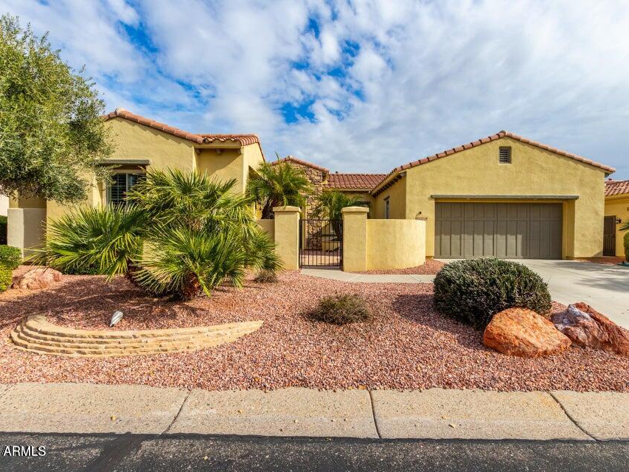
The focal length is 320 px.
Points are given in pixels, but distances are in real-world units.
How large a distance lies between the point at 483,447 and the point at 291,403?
171cm

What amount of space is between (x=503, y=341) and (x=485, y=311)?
68 cm

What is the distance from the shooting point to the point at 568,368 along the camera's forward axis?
3.64 meters

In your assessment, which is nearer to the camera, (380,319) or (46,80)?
(380,319)

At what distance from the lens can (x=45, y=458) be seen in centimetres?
251

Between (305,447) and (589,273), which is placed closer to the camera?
(305,447)

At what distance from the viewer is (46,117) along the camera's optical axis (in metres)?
6.01

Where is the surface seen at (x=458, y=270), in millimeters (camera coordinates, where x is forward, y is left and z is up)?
(5277, -2425, -576)

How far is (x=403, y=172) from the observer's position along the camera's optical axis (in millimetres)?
13531

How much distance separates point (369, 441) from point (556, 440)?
1579mm

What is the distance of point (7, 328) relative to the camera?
508 centimetres

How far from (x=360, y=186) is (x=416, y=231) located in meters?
9.18

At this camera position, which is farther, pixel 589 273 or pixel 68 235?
pixel 589 273

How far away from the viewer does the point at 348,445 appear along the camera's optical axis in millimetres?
2586

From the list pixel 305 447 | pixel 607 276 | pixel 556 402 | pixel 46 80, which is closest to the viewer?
pixel 305 447

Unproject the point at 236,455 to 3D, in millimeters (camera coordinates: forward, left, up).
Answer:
(2505, 611, -1723)

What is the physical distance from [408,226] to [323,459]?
9.08 meters

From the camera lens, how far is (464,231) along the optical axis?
13.5 metres

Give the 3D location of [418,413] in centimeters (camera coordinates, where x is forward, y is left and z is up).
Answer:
(298, -99, -168)

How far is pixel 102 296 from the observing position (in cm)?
631

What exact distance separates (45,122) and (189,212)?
3.42 metres

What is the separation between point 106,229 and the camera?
4.93 meters

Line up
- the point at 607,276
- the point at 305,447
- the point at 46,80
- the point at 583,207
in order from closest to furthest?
the point at 305,447, the point at 46,80, the point at 607,276, the point at 583,207
